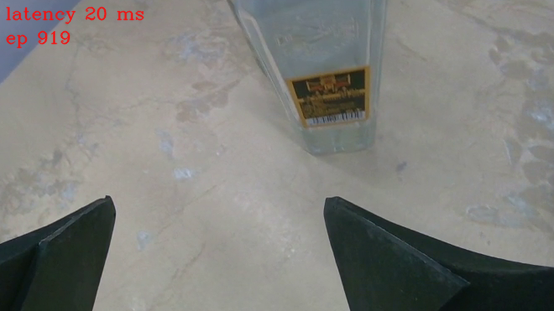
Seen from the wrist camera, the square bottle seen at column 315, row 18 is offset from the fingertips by 43 millimetres right.
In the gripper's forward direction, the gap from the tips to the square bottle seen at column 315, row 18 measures 62 millimetres.
